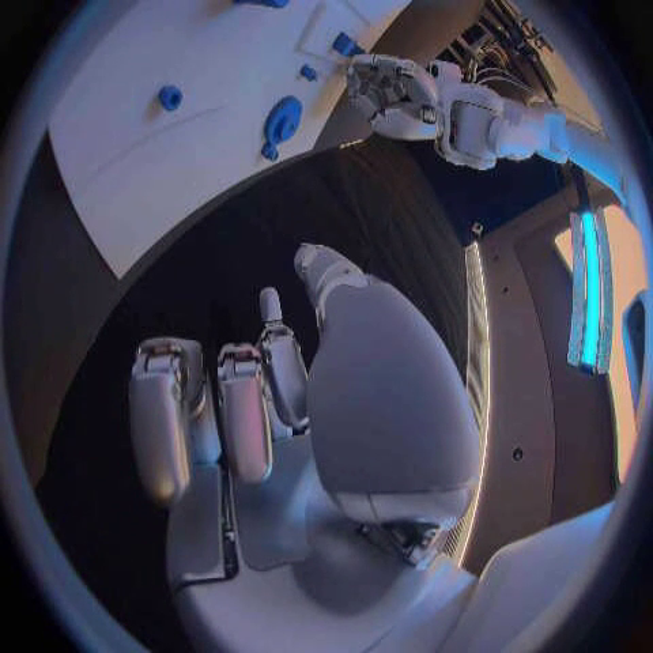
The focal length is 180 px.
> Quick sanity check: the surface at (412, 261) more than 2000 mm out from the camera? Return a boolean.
False
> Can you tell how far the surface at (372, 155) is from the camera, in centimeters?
123.2 cm
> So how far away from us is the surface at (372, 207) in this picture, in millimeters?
1019 mm
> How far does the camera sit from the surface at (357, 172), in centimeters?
103.2 cm
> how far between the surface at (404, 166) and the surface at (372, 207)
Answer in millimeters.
1142 mm
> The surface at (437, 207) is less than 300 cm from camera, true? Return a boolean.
True
